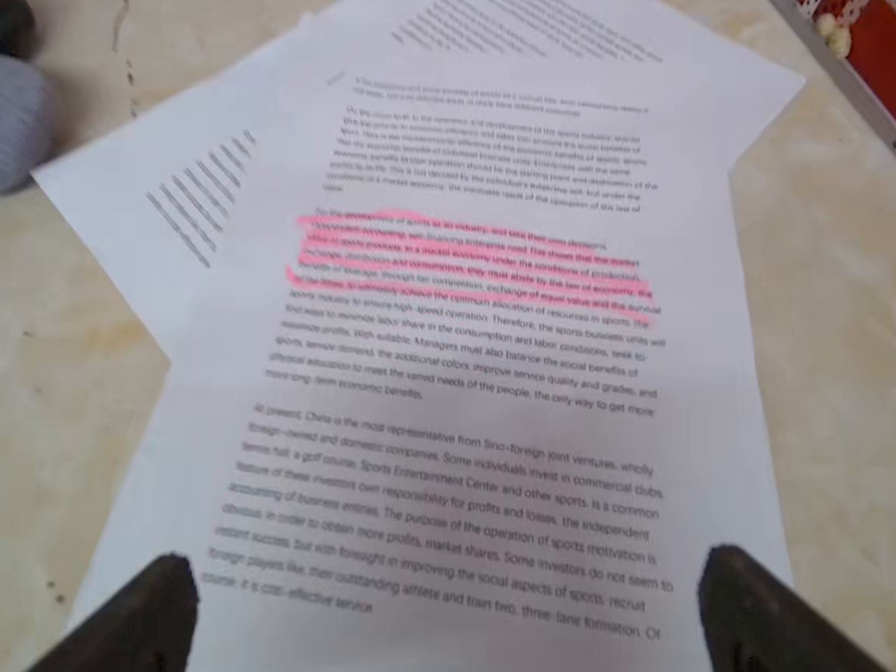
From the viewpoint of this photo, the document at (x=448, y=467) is 18.5 cm away.
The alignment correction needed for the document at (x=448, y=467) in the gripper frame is 0.1 cm right and 4.4 cm down.
